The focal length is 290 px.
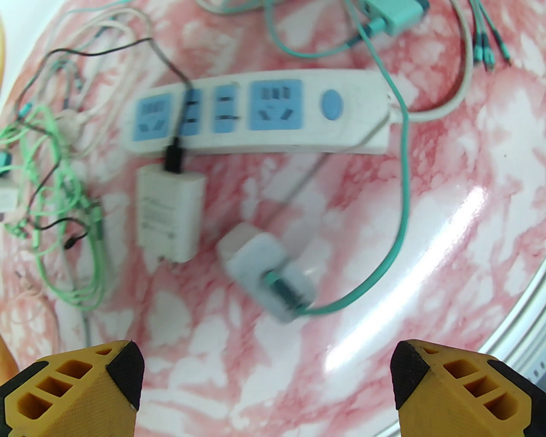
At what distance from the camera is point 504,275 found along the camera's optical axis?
0.159 metres

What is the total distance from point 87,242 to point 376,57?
0.301m

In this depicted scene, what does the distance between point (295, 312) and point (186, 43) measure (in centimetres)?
22.6

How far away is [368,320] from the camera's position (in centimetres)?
18.8

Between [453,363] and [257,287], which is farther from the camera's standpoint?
[257,287]

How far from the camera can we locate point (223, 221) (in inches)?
8.20

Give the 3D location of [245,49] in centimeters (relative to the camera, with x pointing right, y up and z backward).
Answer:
(-1.6, 13.4, -19.6)

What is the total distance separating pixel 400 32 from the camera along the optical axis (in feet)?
0.541

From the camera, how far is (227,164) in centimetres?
20.5

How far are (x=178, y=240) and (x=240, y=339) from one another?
9.2cm

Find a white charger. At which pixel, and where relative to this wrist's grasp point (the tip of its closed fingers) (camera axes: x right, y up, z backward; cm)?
(169, 215), offset (-5.7, 4.8, -8.9)

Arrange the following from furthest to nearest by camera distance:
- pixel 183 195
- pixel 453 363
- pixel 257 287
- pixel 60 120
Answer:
pixel 60 120 → pixel 183 195 → pixel 257 287 → pixel 453 363

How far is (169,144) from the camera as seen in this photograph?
0.182 m

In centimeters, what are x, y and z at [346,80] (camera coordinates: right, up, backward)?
(4.9, 8.4, -15.5)

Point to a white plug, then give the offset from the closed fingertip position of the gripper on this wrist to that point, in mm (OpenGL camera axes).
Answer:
[266,268], offset (6, 22, -48)

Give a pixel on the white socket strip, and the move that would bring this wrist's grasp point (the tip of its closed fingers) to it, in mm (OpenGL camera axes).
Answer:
(274,115), offset (10, 108, -74)

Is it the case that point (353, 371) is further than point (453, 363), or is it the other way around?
point (353, 371)

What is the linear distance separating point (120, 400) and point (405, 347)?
9.8 centimetres

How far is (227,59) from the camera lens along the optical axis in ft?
0.655

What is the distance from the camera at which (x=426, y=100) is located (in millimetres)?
168
